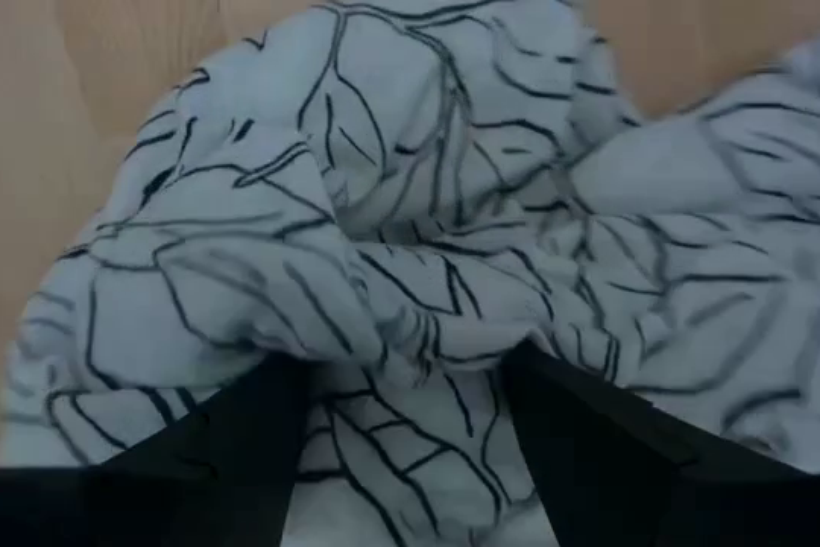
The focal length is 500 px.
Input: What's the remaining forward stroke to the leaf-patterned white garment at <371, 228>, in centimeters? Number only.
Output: 0.9
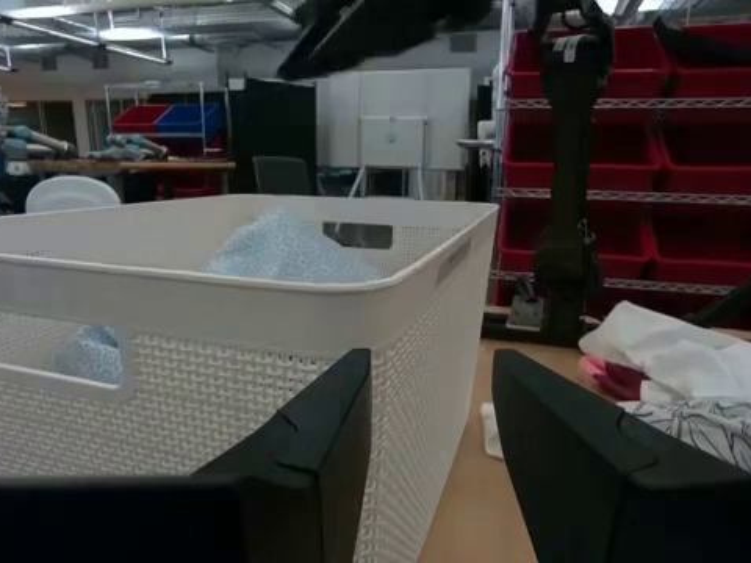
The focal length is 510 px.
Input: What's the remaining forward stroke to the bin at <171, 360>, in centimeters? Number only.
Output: 6.9
